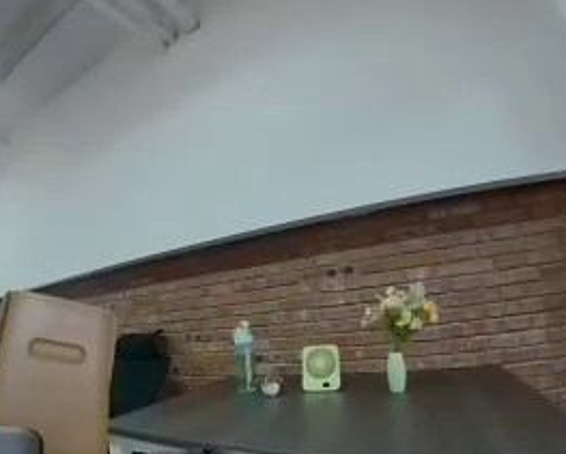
- Tell me how far into the scene point (285, 72) sits, measured from the camera.
- 160 cm.
- Depth estimate for point (472, 235), please.
- 128 cm.
- Depth of point (414, 373) from the viewer?
- 118 cm.
- What's the z-distance of point (214, 291) from the camera?
- 162 cm.
- Point (117, 261) and point (379, 97): distance?
- 159 cm.
